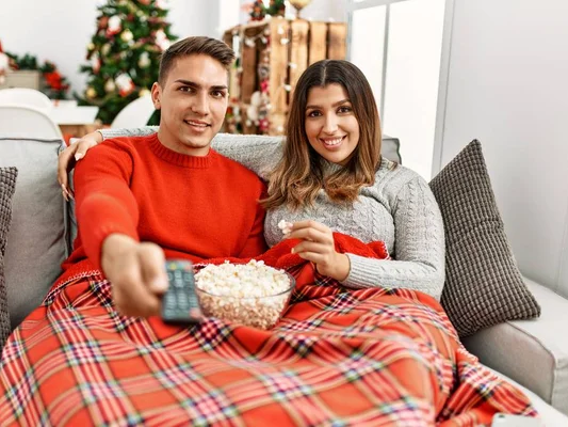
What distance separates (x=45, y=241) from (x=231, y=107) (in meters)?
3.11

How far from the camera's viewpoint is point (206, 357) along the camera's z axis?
110 centimetres

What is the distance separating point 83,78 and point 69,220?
16.2 ft

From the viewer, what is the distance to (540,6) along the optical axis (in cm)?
176

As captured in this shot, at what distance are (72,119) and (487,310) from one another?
300 cm

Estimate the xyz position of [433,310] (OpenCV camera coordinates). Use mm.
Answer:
(318, 206, 1299)

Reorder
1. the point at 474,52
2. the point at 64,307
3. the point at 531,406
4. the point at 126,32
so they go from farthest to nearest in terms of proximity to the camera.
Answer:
the point at 126,32, the point at 474,52, the point at 64,307, the point at 531,406

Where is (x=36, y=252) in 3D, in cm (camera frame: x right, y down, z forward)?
(-64, 10, 155)

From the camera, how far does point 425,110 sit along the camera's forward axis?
104 inches

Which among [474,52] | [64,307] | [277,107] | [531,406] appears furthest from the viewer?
[277,107]

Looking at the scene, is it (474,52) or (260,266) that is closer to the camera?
(260,266)

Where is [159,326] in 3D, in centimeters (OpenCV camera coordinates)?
(-24, 22, 117)

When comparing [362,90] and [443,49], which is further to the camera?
[443,49]

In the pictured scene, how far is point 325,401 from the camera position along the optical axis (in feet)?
3.12

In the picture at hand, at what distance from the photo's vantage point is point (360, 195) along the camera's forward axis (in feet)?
5.30

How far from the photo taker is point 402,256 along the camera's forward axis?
154 centimetres

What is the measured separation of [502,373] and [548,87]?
822 millimetres

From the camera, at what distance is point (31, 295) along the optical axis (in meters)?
1.53

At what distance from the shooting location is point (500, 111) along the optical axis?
1.94 metres

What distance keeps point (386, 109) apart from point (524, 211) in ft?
4.67

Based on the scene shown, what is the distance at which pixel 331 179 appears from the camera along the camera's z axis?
1.64 m

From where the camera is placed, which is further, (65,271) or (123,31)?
(123,31)

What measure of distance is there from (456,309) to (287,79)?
241 centimetres
